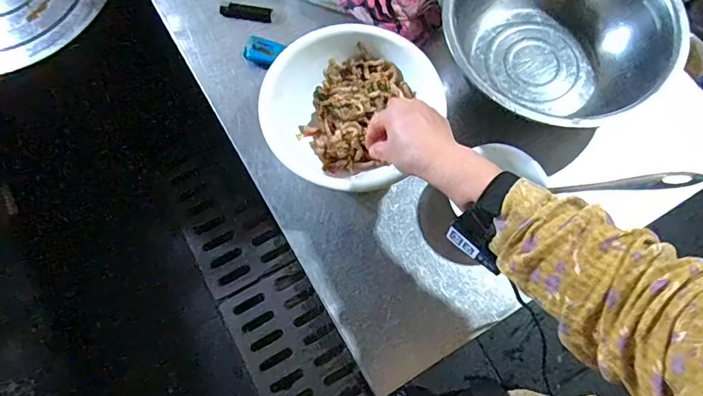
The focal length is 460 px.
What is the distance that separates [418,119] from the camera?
18.92 inches

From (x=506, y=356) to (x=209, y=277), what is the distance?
867mm

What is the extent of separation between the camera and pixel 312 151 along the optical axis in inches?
23.56

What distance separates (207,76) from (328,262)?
31.5cm

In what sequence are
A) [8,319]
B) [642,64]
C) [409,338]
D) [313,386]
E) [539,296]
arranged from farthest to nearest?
[313,386] → [8,319] → [642,64] → [409,338] → [539,296]

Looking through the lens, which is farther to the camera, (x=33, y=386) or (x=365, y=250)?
(x=33, y=386)

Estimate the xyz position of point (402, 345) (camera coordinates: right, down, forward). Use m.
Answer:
(0.061, 0.176, 0.553)

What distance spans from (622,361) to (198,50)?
2.035ft

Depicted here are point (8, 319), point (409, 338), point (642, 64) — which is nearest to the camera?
point (409, 338)

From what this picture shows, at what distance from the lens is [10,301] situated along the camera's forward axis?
1.10 meters

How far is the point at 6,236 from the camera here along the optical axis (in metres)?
1.11

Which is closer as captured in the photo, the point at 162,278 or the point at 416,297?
the point at 416,297

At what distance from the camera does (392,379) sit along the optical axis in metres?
0.54

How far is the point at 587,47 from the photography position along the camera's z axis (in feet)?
2.13

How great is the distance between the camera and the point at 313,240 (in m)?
0.58

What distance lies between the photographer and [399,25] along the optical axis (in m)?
0.63

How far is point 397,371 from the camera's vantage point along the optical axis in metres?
0.55

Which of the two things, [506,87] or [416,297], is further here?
[506,87]

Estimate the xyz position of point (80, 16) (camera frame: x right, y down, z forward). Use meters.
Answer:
(-0.590, -0.393, 1.007)

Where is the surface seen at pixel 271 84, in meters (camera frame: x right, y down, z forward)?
(-0.098, -0.138, 0.564)

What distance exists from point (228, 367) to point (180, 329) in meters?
0.17

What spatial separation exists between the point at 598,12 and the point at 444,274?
416mm

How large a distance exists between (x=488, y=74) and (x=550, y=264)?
36.6cm
